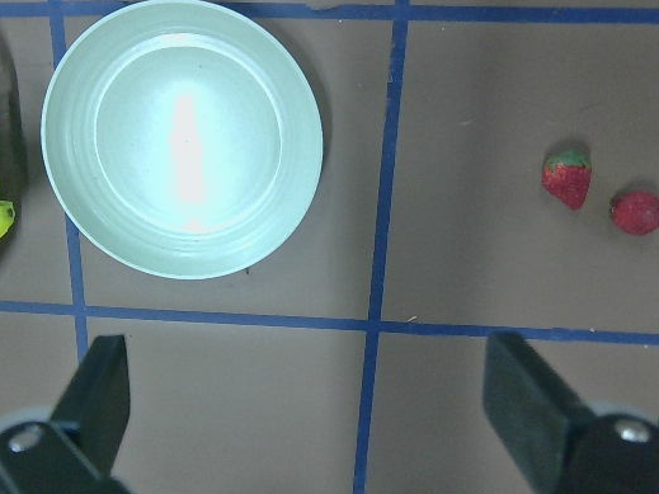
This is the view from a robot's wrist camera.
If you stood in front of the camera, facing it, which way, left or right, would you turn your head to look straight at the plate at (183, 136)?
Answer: Right.
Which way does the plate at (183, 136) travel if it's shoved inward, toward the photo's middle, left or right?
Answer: Right.
